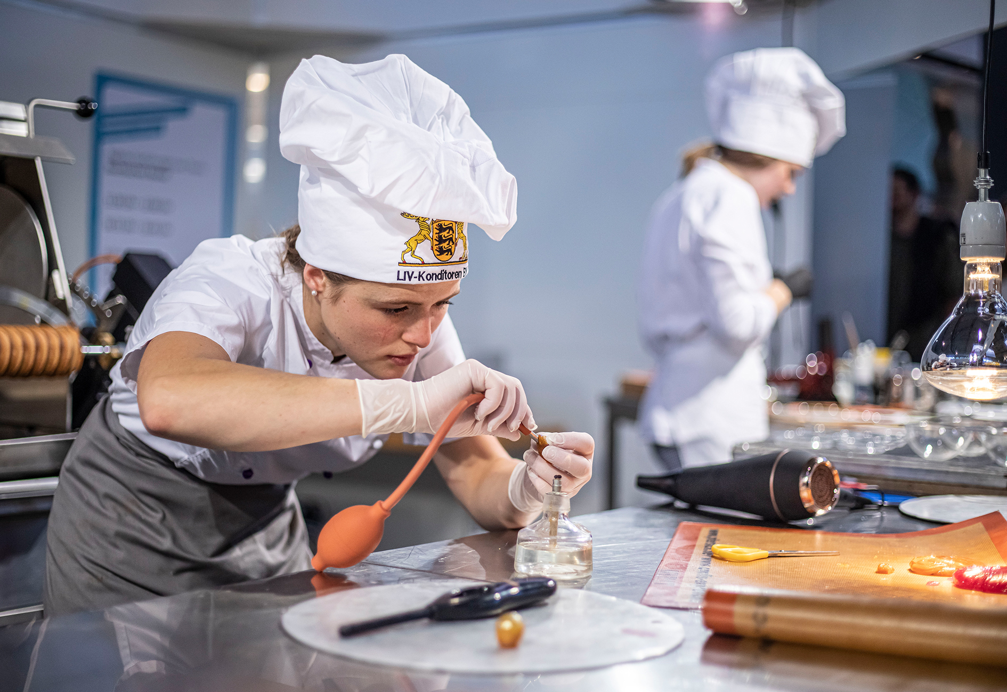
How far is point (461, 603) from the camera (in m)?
0.756
